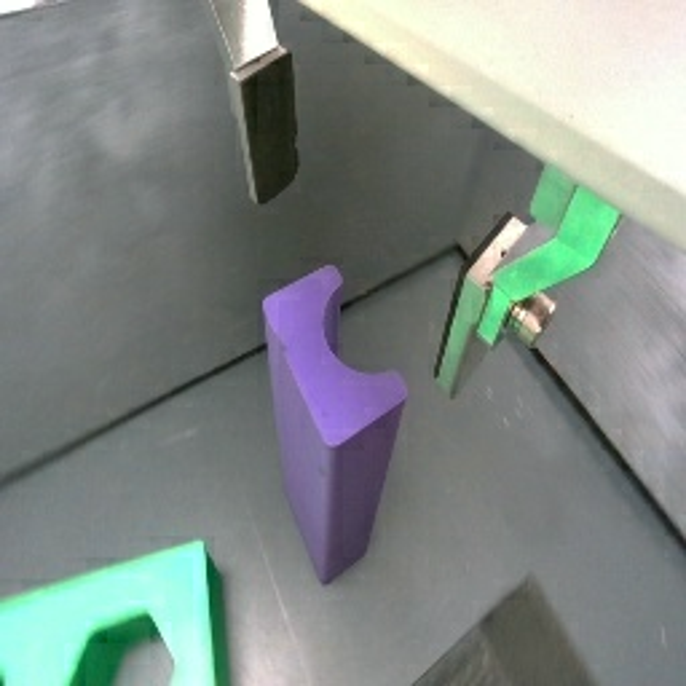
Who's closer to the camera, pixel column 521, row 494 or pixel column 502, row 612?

Pixel column 502, row 612.

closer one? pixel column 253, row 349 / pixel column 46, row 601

Pixel column 46, row 601.

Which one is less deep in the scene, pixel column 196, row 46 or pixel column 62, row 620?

Pixel column 62, row 620.

